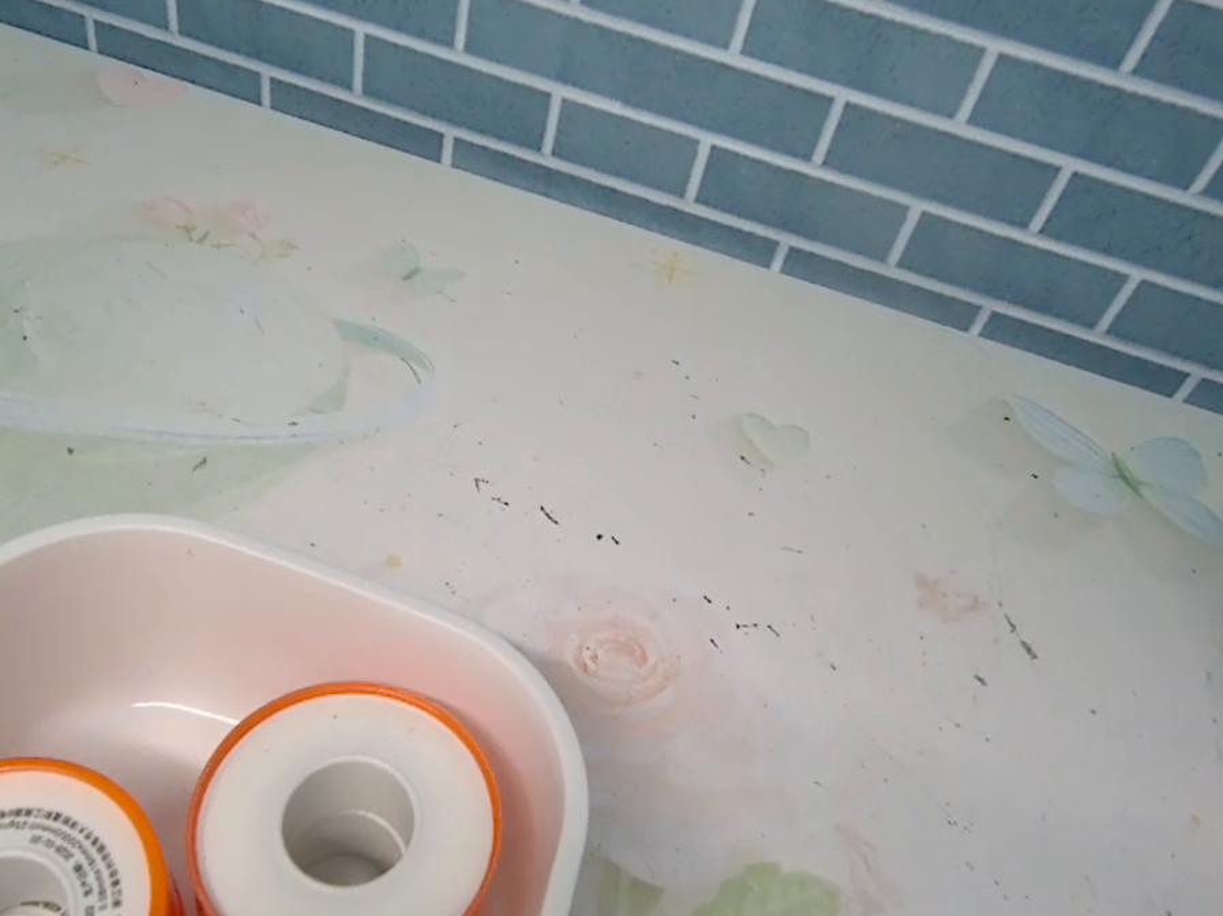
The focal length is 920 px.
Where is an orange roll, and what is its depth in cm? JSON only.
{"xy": [342, 834], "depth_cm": 24.5}
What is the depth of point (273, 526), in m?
0.348
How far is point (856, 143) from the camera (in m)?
0.523
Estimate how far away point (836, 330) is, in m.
0.517
